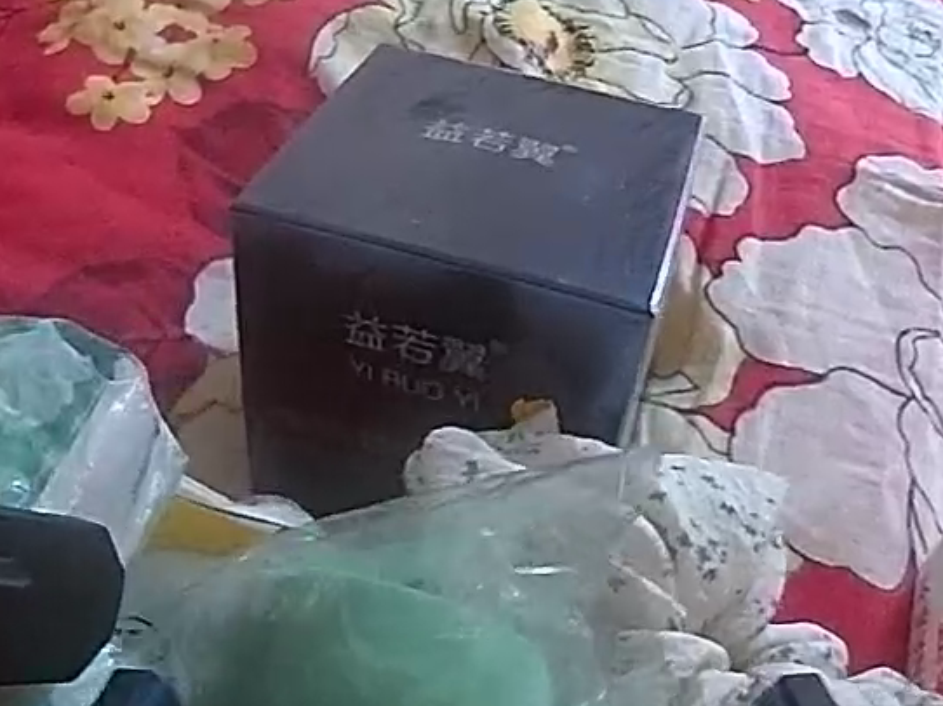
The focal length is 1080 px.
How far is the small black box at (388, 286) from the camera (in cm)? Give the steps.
Physical size: about 7.2 cm
Edge pixels: (235, 252), (649, 345)
Size in the image = sqrt((649 - 235)^2 + (345 - 252)^2) = 424 px
Depth = focal length * physical size / size in the image = 1080 * 7.2 / 424 = 18.3 cm
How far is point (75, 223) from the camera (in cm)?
24.9
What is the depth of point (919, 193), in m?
0.29
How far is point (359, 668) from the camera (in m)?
0.11
